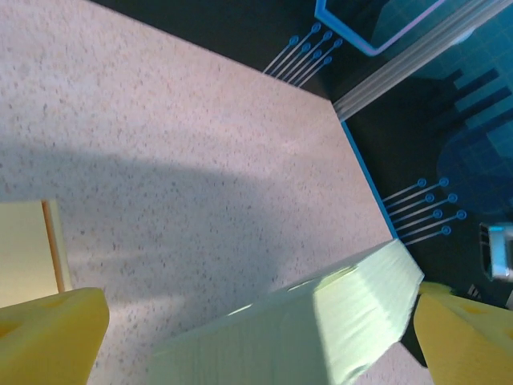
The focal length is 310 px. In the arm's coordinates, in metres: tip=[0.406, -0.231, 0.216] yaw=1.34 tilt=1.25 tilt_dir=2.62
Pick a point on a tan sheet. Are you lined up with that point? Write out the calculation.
Tan sheet: pixel (29, 245)
Where the gripper would land if lowered vertically: (69, 377)
Offset right in the picture ≈ -0.060 m
Offset up in the picture ≈ 0.063 m
Picture right, in the arm's axes = (cos(yaw), sin(yaw)) = (cos(1.34), sin(1.34)) = (0.229, 0.973)
Picture up, in the arm's axes = (-sin(yaw), cos(yaw)) = (-0.973, 0.229)
Move = offset right × picture right + offset up × picture up = -0.060 × (0.229, 0.973) + 0.063 × (-0.973, 0.229) = (-0.075, -0.044) m
New position = tip + move = (0.406, -0.231) + (-0.075, -0.044) = (0.331, -0.275) m
Length of the move = √((-0.075)² + (-0.044)²) = 0.087 m
Lined up (within 0.02 m)? 0.087 ≥ 0.02, so no
